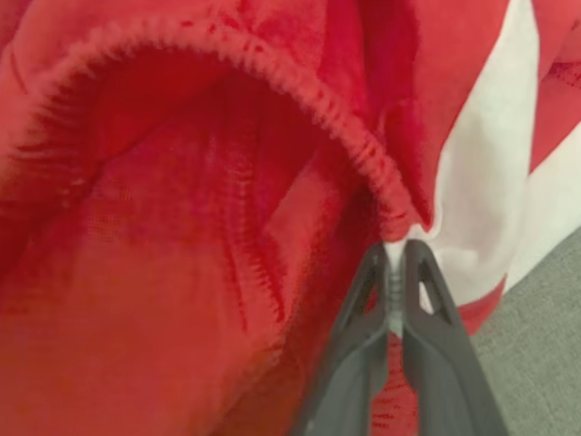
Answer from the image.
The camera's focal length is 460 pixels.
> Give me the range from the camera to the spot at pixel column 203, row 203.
It's 11.7 cm away.
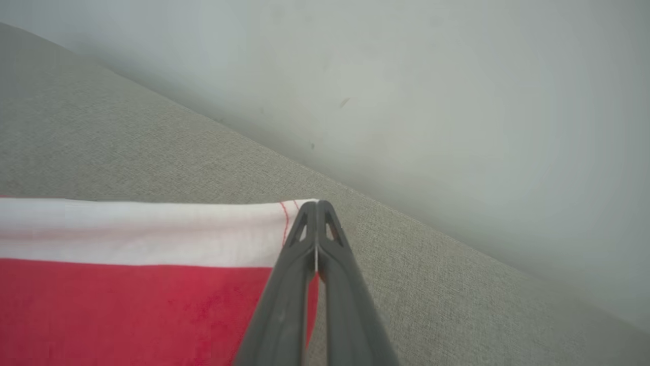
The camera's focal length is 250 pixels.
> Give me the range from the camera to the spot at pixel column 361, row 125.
It's 31.4 cm away.
